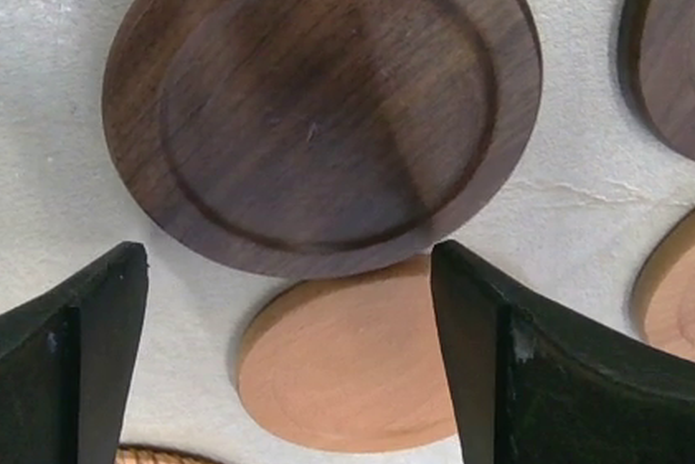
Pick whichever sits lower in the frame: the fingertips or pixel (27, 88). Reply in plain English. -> The fingertips are lower in the frame.
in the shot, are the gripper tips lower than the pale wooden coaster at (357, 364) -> No.
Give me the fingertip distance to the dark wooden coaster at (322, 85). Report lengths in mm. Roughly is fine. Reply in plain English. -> The distance separating the dark wooden coaster at (322, 85) from the fingertips is 42 mm.
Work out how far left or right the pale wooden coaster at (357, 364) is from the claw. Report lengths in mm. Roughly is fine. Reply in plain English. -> The off-center distance of the pale wooden coaster at (357, 364) from the gripper centerline is 20 mm to the right.
